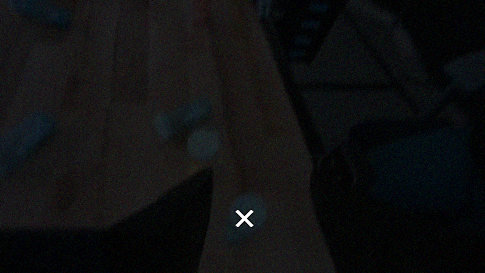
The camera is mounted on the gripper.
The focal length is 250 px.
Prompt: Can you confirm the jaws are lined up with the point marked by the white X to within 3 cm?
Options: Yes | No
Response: No

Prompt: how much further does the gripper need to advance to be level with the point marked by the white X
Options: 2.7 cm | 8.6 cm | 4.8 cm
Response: 4.8 cm

